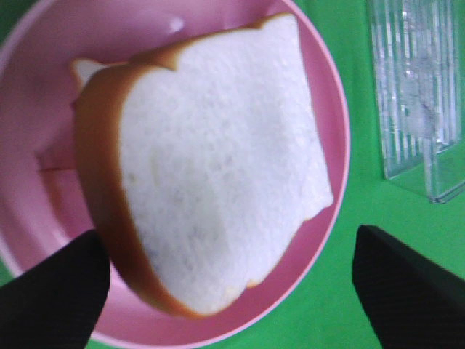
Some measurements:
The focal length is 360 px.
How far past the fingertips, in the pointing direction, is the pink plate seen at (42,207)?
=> 0.049 m
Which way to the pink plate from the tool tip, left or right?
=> Left
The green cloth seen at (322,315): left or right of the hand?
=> Right
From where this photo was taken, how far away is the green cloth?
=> 0.312 m
